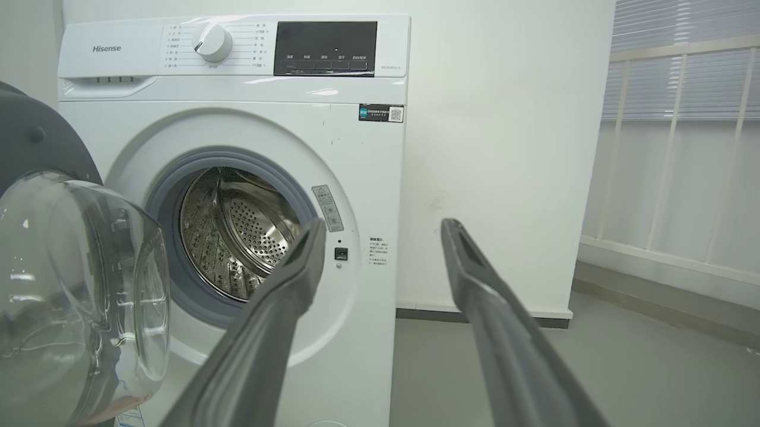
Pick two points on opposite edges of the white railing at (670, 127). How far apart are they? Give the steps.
Actual span ≈ 103.0 cm
Opposite edges: (670, 45), (670, 264)
Apparent span = 264 − 45 = 219 px
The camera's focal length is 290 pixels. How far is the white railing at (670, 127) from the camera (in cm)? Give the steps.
Depth = focal length × actual span ÷ apparent span = 290 × 103.0 ÷ 219 = 136.4 cm
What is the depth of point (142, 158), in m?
0.507
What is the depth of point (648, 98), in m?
1.320
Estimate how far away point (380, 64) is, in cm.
42.9
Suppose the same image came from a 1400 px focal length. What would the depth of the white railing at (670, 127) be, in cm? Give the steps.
Depth = focal length × actual span ÷ apparent span = 1400 × 103.0 ÷ 219 = 658.4 cm
